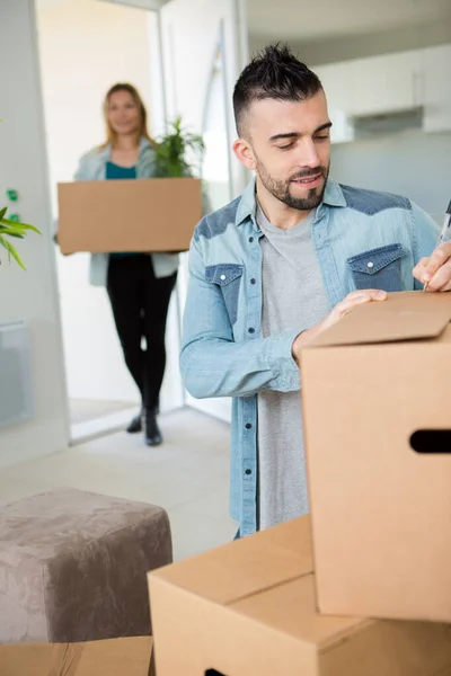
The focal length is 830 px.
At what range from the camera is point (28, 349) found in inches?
149

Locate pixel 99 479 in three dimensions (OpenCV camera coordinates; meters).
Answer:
(-0.53, 0.60, 3.51)

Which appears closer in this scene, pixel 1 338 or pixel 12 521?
pixel 12 521

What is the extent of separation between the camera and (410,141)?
9.41 feet

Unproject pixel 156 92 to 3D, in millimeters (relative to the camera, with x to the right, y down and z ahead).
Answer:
(-376, -1330, 4480)

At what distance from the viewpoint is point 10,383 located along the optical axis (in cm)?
373

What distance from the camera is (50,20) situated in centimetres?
494

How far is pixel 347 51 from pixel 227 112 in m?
0.95

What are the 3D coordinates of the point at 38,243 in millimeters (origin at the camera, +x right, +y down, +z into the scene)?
(-858, -433, 3797)

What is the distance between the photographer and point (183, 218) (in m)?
3.53

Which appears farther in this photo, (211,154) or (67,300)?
(67,300)

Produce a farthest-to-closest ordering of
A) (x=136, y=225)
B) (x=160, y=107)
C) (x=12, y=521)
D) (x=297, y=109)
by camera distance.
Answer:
1. (x=160, y=107)
2. (x=136, y=225)
3. (x=12, y=521)
4. (x=297, y=109)

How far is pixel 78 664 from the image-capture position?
49.8 inches

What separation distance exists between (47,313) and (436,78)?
6.71ft

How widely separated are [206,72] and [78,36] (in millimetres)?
1278

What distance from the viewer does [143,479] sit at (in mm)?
3469

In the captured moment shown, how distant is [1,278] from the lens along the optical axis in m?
3.66

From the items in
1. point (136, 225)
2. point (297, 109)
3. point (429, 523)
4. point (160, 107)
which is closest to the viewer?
point (429, 523)

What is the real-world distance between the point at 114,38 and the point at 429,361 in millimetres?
4560

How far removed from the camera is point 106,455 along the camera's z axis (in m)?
3.85

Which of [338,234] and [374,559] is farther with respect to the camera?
[338,234]

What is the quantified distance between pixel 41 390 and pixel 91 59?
2137 millimetres

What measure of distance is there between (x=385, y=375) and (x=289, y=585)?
25 cm
